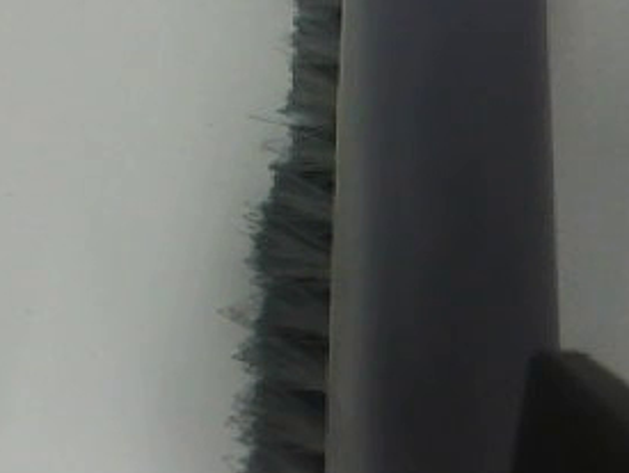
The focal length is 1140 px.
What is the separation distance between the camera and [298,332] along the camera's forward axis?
256mm

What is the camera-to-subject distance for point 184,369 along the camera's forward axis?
9.98 inches

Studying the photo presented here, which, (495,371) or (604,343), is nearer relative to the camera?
(495,371)

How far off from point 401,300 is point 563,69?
0.111m

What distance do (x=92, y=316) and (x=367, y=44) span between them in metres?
0.098

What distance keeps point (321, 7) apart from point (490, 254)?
4.07 inches

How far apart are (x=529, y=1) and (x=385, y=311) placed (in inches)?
2.21

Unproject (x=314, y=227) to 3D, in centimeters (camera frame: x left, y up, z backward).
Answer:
(0.0, 0.2, -25.8)

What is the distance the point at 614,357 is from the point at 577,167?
4.3 centimetres

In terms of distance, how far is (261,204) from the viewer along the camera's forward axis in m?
0.257

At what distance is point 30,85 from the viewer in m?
0.253

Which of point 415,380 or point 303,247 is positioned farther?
point 303,247

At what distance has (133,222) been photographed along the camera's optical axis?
254mm

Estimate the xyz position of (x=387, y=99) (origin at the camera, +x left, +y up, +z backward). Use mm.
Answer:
(-12, 22, -185)

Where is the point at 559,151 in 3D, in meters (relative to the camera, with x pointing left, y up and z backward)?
(-0.055, 0.019, -0.266)

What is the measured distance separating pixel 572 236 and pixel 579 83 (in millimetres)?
35

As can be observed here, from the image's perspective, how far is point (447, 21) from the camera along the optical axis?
0.184 metres

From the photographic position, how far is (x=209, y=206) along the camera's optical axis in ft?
0.839

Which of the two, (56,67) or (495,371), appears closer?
(495,371)

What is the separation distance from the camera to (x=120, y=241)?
253 mm

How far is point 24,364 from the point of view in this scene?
25.0 centimetres
